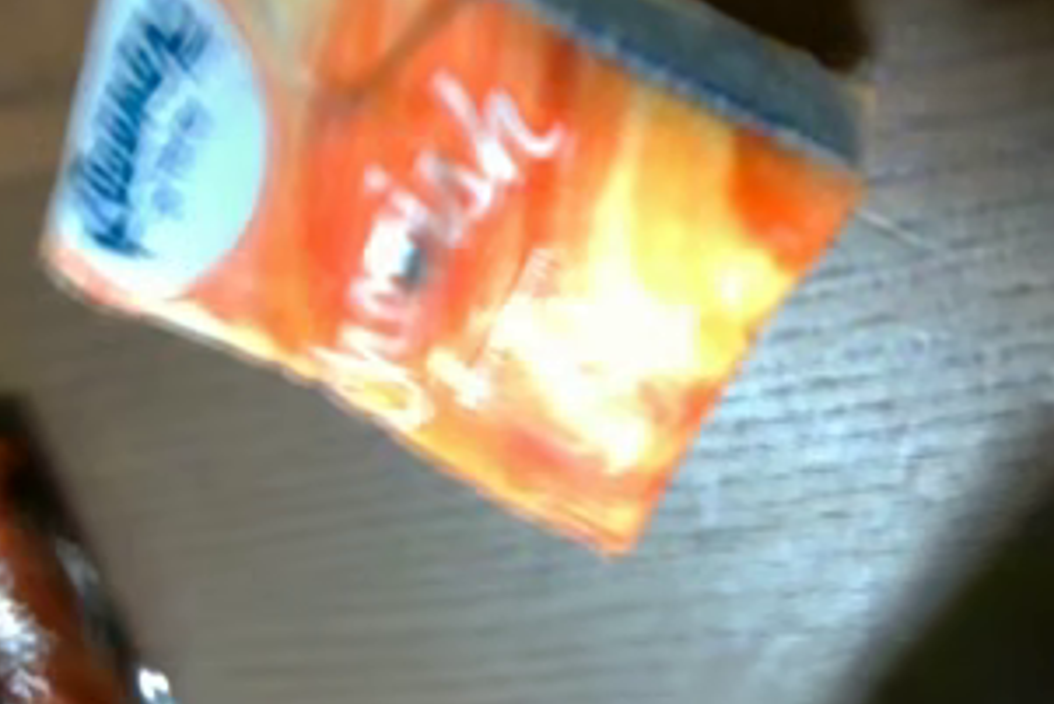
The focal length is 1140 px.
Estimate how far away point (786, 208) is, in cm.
8.9
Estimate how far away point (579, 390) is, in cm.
9.8
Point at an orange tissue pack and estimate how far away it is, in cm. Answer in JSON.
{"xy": [460, 215], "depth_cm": 9.3}
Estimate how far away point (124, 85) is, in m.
0.099
